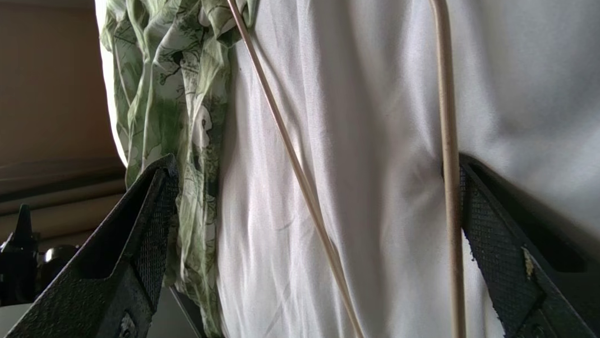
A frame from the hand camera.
Q1. Estimate the real-world distance between the spot at (525,294) and the spot at (37,117). [mm] Number only.
A1. 1818

Q2. Distance of the spot at (525,294) from the lens in mm? Number only.
A2. 75

Q3. If I'm looking through this camera, how far away is the spot at (37,117) in mm? Number only.
A3. 1461

Q4. Distance of the spot at (201,124) from the lens in mm? Number only.
A4. 274

